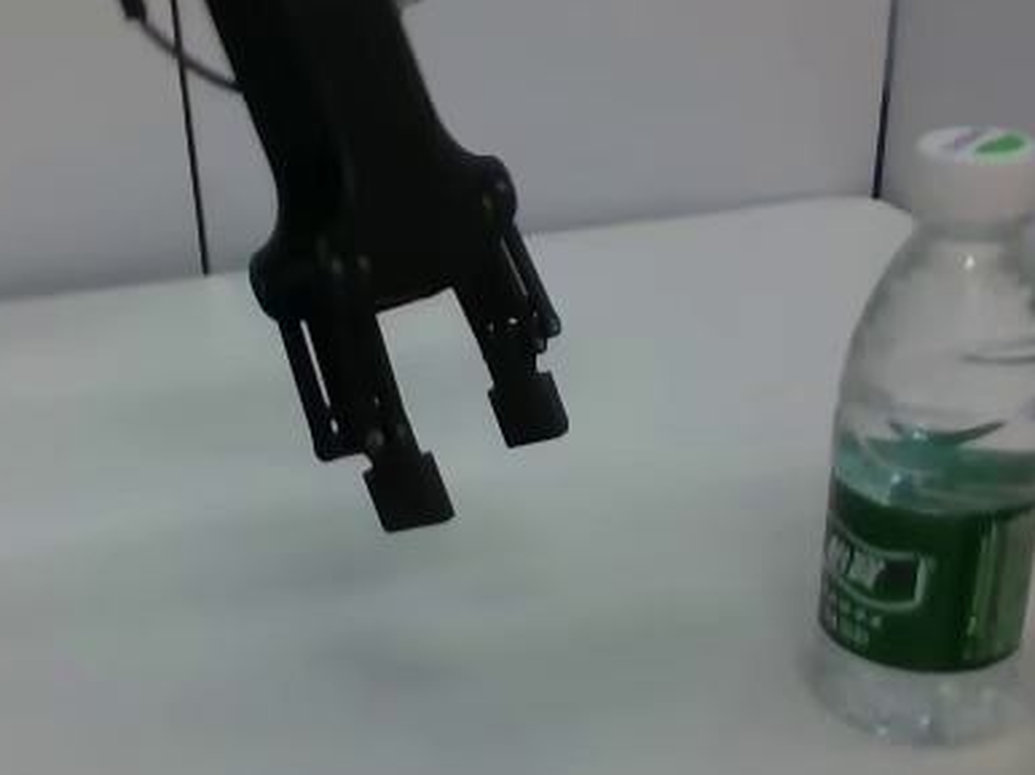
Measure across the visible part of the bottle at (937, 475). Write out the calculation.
True span ≈ 18.0 cm
Opposite edges: (900, 742), (987, 129)
Span in pixels = √((987 - 900)² + (742 - 129)²) = 619 px
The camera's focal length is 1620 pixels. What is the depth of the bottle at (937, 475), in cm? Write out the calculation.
Distance from the camera = focal length · true span / span in pixels = 1620 · 18.0 / 619 = 47.1 cm
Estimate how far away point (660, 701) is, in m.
0.52
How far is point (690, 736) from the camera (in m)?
0.50
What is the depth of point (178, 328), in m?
0.82
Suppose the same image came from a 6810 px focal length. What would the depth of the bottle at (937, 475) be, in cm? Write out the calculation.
Distance from the camera = focal length · true span / span in pixels = 6810 · 18.0 / 619 = 198.0 cm
